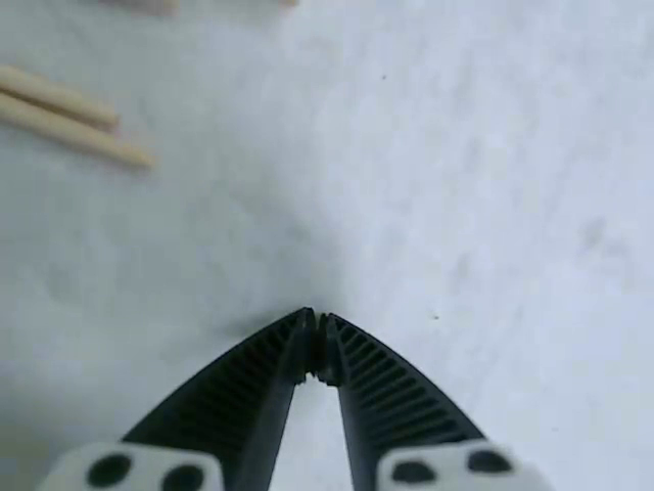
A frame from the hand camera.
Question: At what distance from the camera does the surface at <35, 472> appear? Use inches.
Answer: roughly 5.6 inches

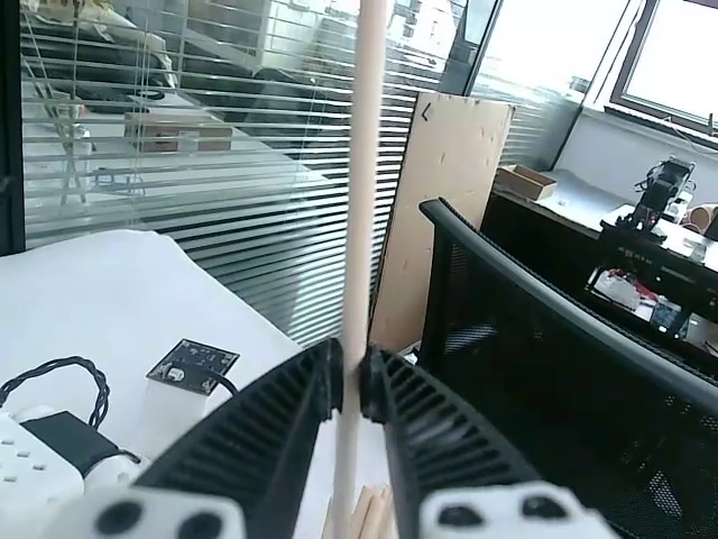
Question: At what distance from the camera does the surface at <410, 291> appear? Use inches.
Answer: roughly 44.1 inches

